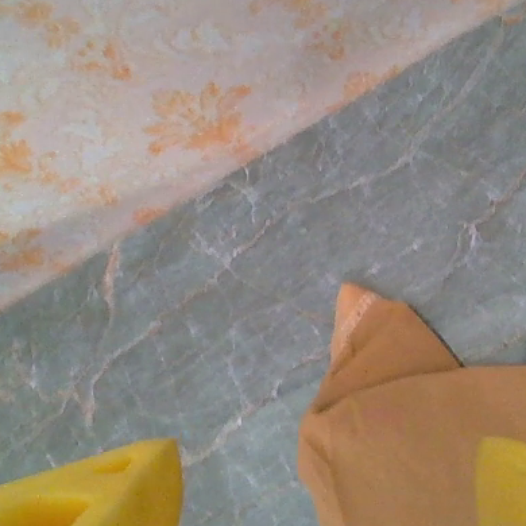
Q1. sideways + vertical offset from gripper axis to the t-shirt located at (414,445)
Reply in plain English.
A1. In the gripper frame, pointing the fingers straight at the t-shirt located at (414,445) calls for a shift of 0.034 m right and 0.079 m down.

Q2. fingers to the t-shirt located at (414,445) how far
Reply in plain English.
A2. The gap between the jaw tips and the t-shirt located at (414,445) is about 0.119 m.

